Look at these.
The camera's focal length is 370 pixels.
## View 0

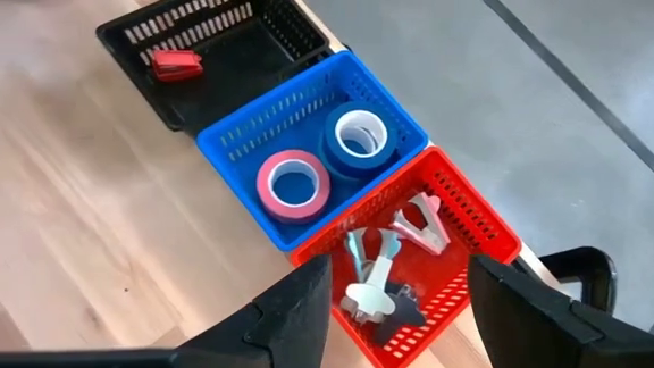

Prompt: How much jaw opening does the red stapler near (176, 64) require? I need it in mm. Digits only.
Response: 26

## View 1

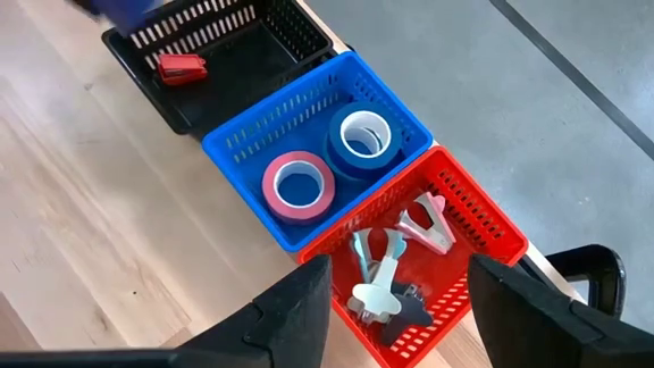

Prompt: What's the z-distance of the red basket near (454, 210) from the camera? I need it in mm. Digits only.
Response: 334

